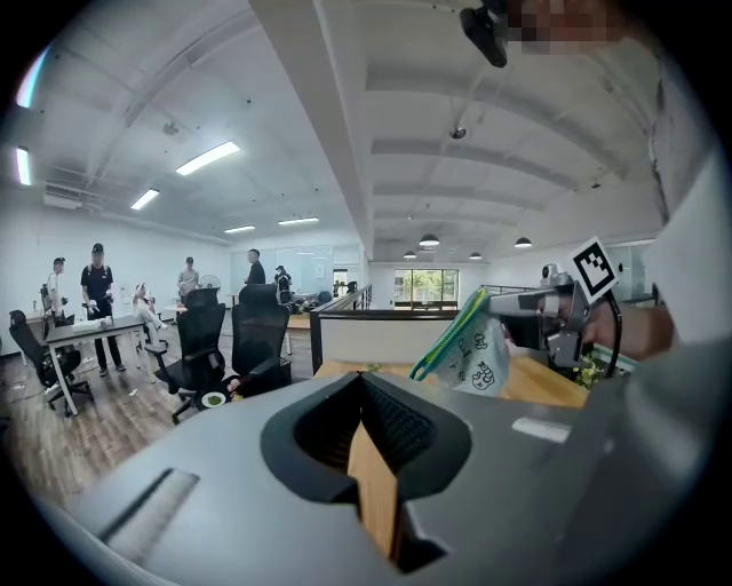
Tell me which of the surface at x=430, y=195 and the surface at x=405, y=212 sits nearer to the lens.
the surface at x=430, y=195
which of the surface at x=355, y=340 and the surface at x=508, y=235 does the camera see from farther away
the surface at x=508, y=235
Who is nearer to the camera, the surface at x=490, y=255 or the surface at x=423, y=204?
the surface at x=423, y=204
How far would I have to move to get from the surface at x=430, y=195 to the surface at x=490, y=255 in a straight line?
4.24 m
